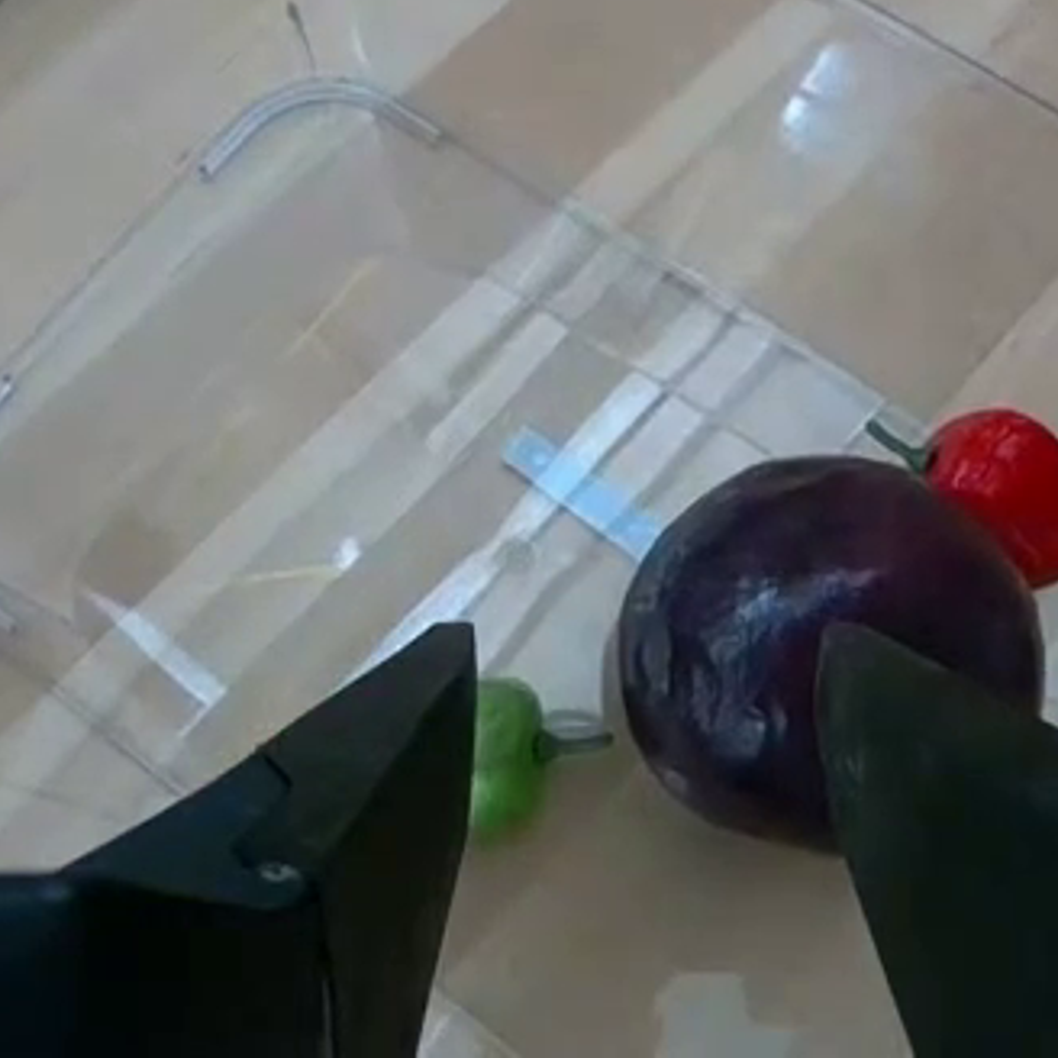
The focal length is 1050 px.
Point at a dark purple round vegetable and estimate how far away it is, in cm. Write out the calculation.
Pixel: (820, 543)
Endpoints: (646, 753), (978, 530)
Apparent size = sqrt((978 - 646)^2 + (753 - 530)^2) = 400 px
Real size ≈ 6.2 cm
Depth = focal length * real size / apparent size = 1050 * 6.2 / 400 = 16.3 cm
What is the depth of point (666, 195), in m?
0.24
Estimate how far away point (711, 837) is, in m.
0.20
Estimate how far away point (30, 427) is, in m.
0.22
